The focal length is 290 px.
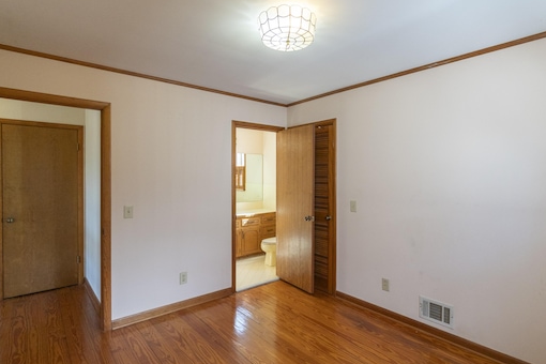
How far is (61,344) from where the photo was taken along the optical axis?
8.34 feet

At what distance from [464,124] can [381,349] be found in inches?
76.5

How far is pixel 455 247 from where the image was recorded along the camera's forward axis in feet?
7.42

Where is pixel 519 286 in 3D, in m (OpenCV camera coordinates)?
(1.78, 0.75, 1.92)

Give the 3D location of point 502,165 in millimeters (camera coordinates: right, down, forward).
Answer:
(1725, -123, 1990)

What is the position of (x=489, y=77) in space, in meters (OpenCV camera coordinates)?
(1.67, -0.80, 2.04)

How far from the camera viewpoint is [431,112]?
2.40 meters

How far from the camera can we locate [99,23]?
1935 millimetres

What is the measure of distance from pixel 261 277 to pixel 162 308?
1.37 meters

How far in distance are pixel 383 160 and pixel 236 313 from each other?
216 cm

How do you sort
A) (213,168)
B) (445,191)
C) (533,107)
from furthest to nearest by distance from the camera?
(213,168) > (445,191) > (533,107)

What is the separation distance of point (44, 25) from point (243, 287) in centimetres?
309

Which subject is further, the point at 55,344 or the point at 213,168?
the point at 213,168

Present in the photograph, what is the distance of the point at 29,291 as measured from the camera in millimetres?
3624

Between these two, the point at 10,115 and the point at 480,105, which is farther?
the point at 10,115

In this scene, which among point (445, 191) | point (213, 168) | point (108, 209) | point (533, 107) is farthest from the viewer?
point (213, 168)

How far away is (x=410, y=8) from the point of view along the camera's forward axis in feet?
5.19

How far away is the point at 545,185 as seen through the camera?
1.79m

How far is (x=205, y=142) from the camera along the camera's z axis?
326 centimetres

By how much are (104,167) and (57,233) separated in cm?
167

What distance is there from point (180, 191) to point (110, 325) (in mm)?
1341

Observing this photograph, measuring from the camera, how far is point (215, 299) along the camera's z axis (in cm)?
336

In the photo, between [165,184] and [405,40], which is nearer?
[405,40]
